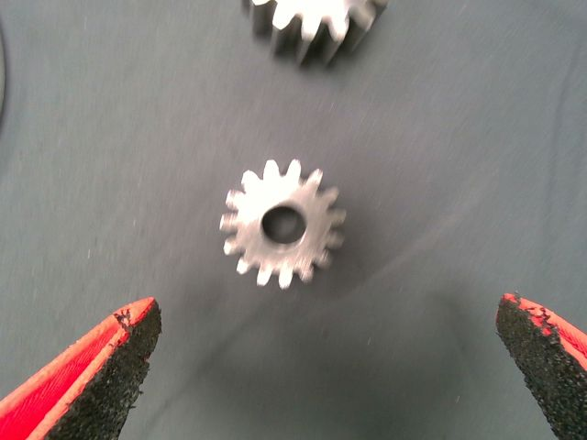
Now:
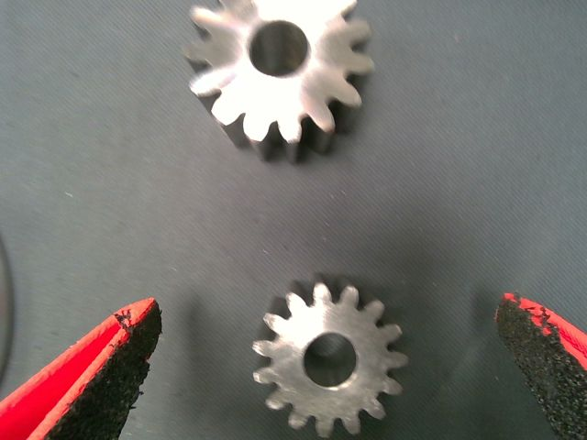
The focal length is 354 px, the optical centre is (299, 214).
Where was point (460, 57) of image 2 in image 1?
[461, 25]
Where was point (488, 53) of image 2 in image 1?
[483, 31]
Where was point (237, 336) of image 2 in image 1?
[206, 198]
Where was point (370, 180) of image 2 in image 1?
[355, 102]
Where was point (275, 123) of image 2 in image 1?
[300, 15]
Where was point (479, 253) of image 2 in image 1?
[420, 190]
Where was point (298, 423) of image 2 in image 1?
[244, 266]
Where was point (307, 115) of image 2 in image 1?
[328, 19]
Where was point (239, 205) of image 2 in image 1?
[241, 87]
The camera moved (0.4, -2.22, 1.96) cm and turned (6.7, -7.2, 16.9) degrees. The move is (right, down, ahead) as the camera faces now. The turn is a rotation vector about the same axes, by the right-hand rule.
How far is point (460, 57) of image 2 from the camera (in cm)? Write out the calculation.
Same point in image 1: (461, 25)
Lens distortion: small
Corrected for the turn = (461, 25) rotated by (-6.7, 7.2, -16.9) degrees = (448, 22)
Parallax in y = 22 - 57 = -35 px
Pixels from centre = 22 - 214 = -192 px
Depth = (focal length * move down - pixels from centre * move ahead) / parallax = (354 * (-2.22) - (-192) * 1.96) / (-35) = (-785.88 - (-376.32)) / (-35) = -409.56 / (-35) = 11.7 cm
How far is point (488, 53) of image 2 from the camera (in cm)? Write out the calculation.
Same point in image 1: (483, 31)
Lens distortion: small
Corrected for the turn = (483, 31) rotated by (-6.7, 7.2, -16.9) degrees = (472, 19)
Parallax in y = 19 - 53 = -34 px
Pixels from centre = 19 - 214 = -195 px
Depth = (focal length * move down - pixels from centre * move ahead) / parallax = (354 * (-2.22) - (-195) * 1.96) / (-34) = (-785.88 - (-382.2)) / (-34) = -403.68 / (-34) = 11.9 cm
